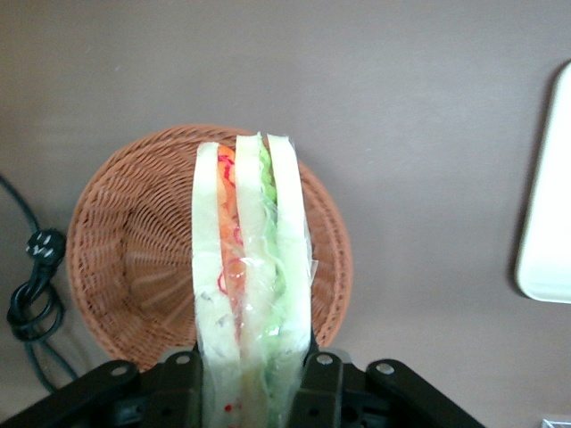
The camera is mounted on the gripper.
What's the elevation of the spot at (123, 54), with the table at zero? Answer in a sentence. It's 0 millimetres up.
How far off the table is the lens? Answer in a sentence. It's 388 millimetres up.
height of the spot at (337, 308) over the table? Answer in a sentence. It's 55 millimetres up.
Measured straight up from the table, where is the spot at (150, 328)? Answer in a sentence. Its height is 20 millimetres.
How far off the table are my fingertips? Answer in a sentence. The drop is 237 millimetres.
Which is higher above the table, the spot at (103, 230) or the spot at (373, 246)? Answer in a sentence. It's the spot at (103, 230).
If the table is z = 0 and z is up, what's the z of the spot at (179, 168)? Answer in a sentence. Its height is 17 millimetres.
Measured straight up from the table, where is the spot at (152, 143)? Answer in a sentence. Its height is 58 millimetres.
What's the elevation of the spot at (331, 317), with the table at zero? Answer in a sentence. Its height is 56 millimetres.
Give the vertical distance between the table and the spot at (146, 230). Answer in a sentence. It's 17 millimetres up.
